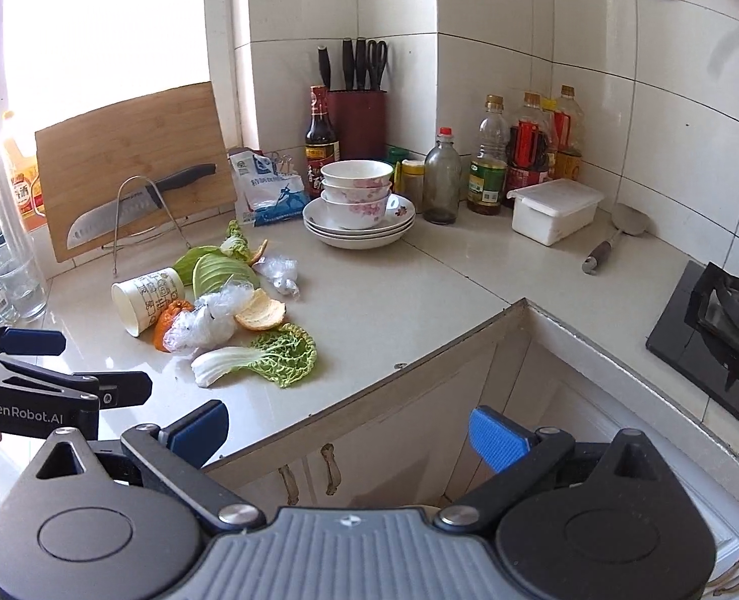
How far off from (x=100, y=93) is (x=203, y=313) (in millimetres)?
605

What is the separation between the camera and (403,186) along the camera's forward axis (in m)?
0.685

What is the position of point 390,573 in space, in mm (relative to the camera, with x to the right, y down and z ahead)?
(3, 37, 42)

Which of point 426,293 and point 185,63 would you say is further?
point 185,63

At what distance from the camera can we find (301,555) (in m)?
0.044

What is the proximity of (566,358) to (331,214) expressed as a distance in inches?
15.84

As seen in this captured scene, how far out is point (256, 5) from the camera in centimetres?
54.6

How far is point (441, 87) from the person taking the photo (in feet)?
1.959

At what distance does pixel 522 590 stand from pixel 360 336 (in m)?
0.378

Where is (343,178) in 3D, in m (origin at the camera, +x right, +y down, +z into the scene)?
(-0.035, -0.173, 0.518)

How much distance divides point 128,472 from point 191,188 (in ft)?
2.057

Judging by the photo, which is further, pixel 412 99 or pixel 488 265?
pixel 412 99

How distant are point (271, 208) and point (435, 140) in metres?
0.331

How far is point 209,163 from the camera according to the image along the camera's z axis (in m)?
0.585

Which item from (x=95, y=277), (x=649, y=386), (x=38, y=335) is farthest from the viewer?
(x=95, y=277)

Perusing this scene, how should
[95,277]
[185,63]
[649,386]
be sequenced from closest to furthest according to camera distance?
[649,386]
[95,277]
[185,63]

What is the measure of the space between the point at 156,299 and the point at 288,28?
60.3 centimetres

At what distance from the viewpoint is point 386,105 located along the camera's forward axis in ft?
2.346

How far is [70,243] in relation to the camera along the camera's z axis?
47.9 cm

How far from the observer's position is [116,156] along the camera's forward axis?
50.7 cm

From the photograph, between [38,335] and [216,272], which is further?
[216,272]

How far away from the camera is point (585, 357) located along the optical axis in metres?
0.418

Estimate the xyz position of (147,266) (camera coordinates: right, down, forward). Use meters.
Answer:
(-0.374, -0.062, 0.556)
